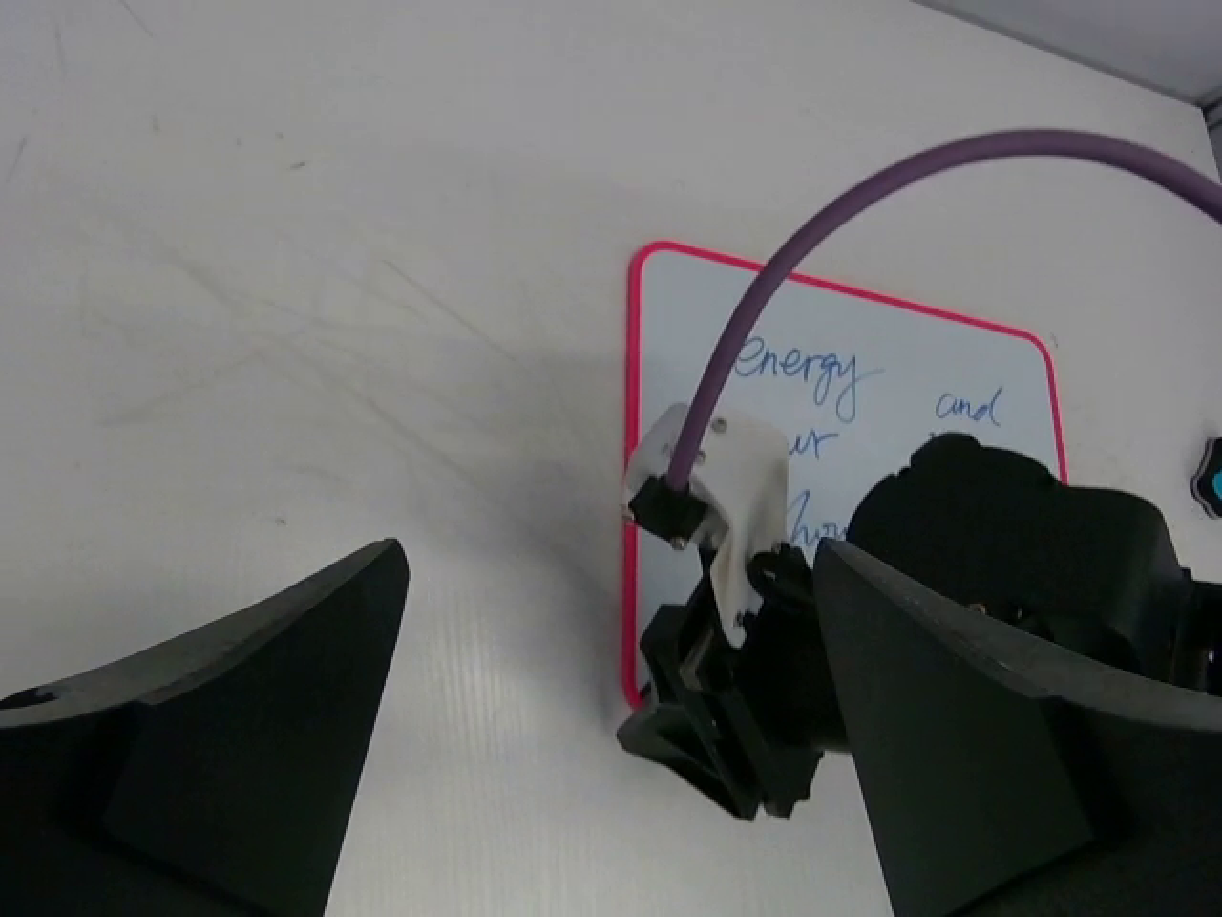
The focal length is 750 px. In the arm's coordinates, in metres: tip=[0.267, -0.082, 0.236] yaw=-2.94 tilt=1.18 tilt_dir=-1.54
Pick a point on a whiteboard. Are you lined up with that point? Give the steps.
Whiteboard: pixel (863, 373)
Going straight down, the gripper lands at: (438, 624)
Gap right in the picture ≈ 0.263 m
Gap up in the picture ≈ 0.164 m
Picture right, in the arm's axes = (cos(yaw), sin(yaw)) = (cos(-2.94), sin(-2.94)) = (-0.980, -0.200)
Picture up, in the arm's axes = (-sin(yaw), cos(yaw)) = (0.200, -0.980)
Move = gap right * picture right + gap up * picture up = 0.263 * (-0.980, -0.200) + 0.164 * (0.200, -0.980) = (-0.225, -0.213) m
Target = tip + move = (0.267, -0.082) + (-0.225, -0.213) = (0.042, -0.295) m
Distance to move = sqrt((-0.225)^2 + (-0.213)^2) = 0.310 m
Lined up (within 0.02 m)? 0.310 >= 0.02, so no
